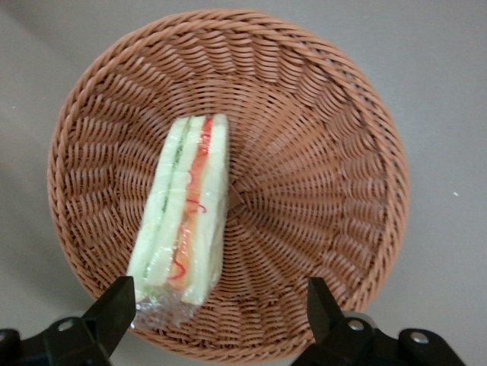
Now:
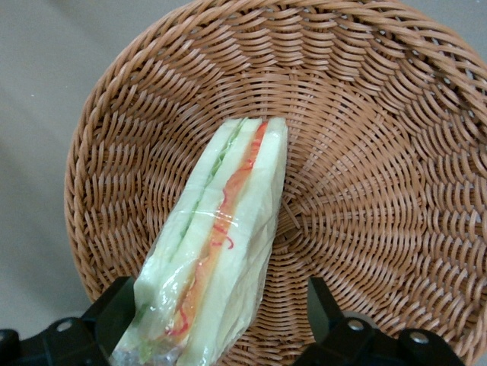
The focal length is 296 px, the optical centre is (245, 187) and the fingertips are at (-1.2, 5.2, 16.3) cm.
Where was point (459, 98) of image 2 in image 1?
[345, 93]
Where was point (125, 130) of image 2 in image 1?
[95, 131]
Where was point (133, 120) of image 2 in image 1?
[102, 123]
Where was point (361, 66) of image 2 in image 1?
[278, 71]
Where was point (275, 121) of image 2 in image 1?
[218, 117]
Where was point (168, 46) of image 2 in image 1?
[124, 63]
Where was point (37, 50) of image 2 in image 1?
[14, 68]
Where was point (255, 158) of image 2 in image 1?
[208, 145]
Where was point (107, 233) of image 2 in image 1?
[86, 219]
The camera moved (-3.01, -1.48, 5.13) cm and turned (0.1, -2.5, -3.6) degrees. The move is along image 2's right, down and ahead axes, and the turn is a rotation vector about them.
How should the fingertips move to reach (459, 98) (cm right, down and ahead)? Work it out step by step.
In image 1: (345, 93)
Lens distortion: small
With the camera's turn undone = (345, 93) rotated by (-0.1, 2.5, 3.6) degrees = (365, 99)
Parallax in x = 365 - 459 = -94 px
Pixels from centre = 365 - 245 = 120 px
Depth = (focal length · move right - pixels from centre · move ahead) / parallax = (296 · (-3.01) - 120 · 5.13) / (-94) = (-890.96 - 615.6) / (-94) = -1506.56 / (-94) = 16.0 cm
Right of the camera ≈ 11.7 cm
Down from the camera ≈ -4.8 cm
Offset = (right, down, depth) - fingertips = (11.7, -4.8, 16.0) - (-1.2, 5.2, 16.3) = (12.9, -10.0, -0.3) cm
Would the fingertips close on that exact spot? no
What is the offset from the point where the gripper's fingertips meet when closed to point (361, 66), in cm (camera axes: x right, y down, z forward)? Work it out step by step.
In image 1: (278, 71)
Lens distortion: small
With the camera's turn undone = (278, 71) rotated by (-0.1, 2.5, 3.6) degrees = (298, 74)
Parallax in x = 298 - 361 = -63 px
Pixels from centre = 298 - 245 = 53 px
Depth = (focal length · move right - pixels from centre · move ahead) / parallax = (296 · (-3.01) - 53 · 5.13) / (-63) = (-890.96 - 271.89) / (-63) = -1162.85 / (-63) = 18.5 cm
Right of the camera = (x - centre x) · depth / focal length = (361 - 245) · 18.5 / 296 = 7.2 cm
Down from the camera = (y - centre y) · depth / focal length = (66 - 187) · 18.5 / 296 = -7.6 cm
Offset = (right, down, depth) - fingertips = (7.2, -7.6, 18.5) - (-1.2, 5.2, 16.3) = (8.4, -12.8, 2.2) cm
Would the fingertips close on that exact spot? no
